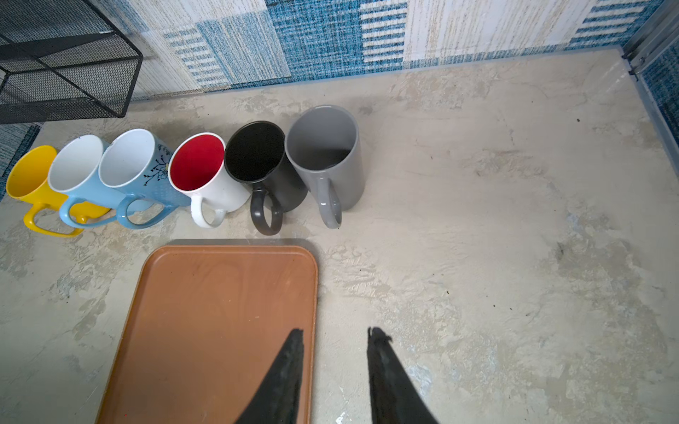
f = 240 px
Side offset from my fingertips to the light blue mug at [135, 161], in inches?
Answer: Left by 11 in.
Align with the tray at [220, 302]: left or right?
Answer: Left.
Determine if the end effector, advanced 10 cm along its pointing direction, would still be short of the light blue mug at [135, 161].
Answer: Yes.
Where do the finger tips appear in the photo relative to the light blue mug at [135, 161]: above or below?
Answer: Below.
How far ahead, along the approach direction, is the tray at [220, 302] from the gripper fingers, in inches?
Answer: 7 in.
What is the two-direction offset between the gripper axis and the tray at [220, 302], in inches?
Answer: Left by 6 in and down by 7 in.
